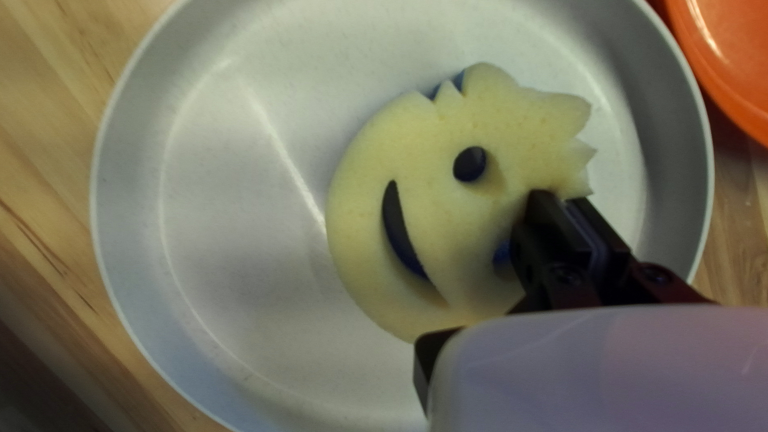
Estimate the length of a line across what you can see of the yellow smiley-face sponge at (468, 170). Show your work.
Actual size ~ 10.3 cm
Edges: (371, 318), (524, 87)
Size in pixels = sqrt((524 - 371)**2 + (318 - 87)**2) = 277 px
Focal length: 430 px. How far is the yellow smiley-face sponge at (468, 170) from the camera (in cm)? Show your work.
Depth = focal length * actual size / size in pixels = 430 * 10.3 / 277 = 16.0 cm
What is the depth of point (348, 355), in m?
0.22
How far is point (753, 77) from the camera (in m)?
0.17
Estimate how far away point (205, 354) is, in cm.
21.7
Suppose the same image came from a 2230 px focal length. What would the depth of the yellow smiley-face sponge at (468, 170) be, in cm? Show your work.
Depth = focal length * actual size / size in pixels = 2230 * 10.3 / 277 = 82.9 cm
